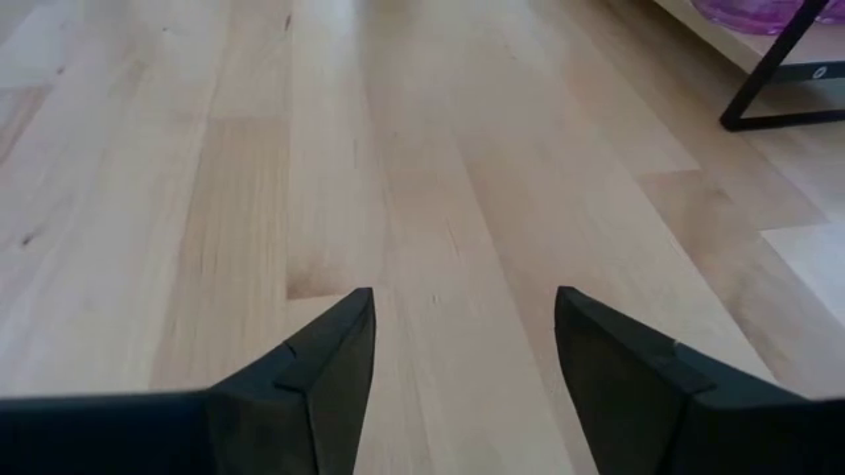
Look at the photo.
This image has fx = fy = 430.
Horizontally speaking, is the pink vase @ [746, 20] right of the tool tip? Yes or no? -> Yes
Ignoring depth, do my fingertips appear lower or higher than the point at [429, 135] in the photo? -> Lower
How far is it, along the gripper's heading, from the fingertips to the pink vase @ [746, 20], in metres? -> 0.207 m
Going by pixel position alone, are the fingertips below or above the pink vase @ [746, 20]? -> Below
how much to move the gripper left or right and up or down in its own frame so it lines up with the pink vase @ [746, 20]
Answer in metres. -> 0.194 m right; 0.091 m up
